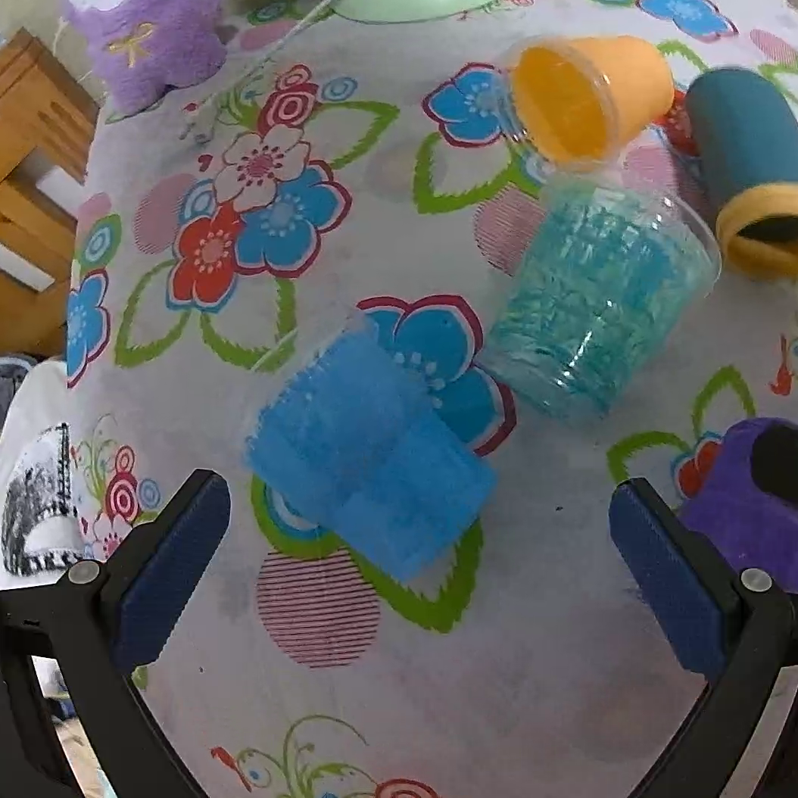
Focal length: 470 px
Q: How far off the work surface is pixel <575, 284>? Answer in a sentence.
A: Measured up from the work surface, pixel <575, 284> is at 60 millimetres.
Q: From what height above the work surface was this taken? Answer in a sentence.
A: The camera is 193 millimetres above the work surface.
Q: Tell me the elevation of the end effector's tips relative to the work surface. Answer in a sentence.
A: To bring its tips level with the work surface, the hand must descend 61 millimetres.
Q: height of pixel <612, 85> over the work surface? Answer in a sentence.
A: Measured up from the work surface, pixel <612, 85> is at 61 millimetres.
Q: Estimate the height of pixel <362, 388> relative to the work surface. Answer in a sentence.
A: Pixel <362, 388> is 60 millimetres above the work surface.
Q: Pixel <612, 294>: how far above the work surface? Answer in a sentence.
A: Measured up from the work surface, pixel <612, 294> is at 62 millimetres.
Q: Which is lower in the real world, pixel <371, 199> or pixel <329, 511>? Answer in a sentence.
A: The one that's lower is pixel <371, 199>.
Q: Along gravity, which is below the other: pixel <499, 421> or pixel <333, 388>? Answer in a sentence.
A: The one that's lower is pixel <499, 421>.
